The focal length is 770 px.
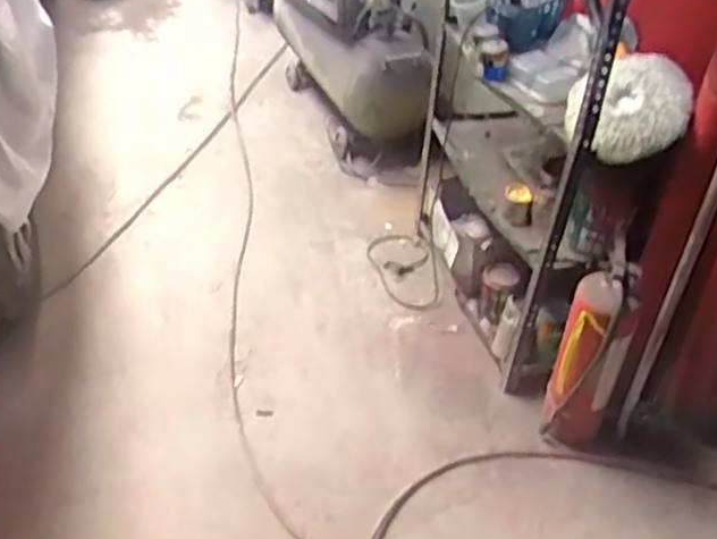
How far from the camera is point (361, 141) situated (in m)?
2.502

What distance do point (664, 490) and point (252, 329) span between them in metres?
1.036

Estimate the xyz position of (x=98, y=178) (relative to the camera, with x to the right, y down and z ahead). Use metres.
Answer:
(-0.852, -0.297, 2.536)

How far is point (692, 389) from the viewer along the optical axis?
5.342 ft

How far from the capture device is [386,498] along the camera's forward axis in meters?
1.670

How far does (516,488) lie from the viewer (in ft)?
5.522

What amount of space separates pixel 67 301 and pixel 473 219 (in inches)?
46.98

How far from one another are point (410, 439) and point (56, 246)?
1.237m

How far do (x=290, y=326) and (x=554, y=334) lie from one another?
684 millimetres

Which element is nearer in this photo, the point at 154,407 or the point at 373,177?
the point at 154,407

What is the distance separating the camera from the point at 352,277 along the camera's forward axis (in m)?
2.228

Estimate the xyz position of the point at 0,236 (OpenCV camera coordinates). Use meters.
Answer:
(-0.832, -0.076, 1.801)

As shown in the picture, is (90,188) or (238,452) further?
(90,188)

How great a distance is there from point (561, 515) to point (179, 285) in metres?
1.191

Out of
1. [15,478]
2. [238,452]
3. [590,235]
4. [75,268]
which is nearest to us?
[590,235]

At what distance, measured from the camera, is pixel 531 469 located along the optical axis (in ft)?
5.622

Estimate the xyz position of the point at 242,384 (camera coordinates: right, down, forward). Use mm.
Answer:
(-290, 286, 1929)

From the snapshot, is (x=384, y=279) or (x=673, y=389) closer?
(x=673, y=389)

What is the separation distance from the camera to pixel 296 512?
166.6cm

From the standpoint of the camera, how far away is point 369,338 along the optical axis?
2016 mm

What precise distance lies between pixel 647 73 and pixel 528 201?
19.54 inches

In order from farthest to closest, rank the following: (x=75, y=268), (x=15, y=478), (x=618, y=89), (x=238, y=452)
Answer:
(x=75, y=268)
(x=15, y=478)
(x=238, y=452)
(x=618, y=89)

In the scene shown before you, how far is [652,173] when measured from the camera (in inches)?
55.07
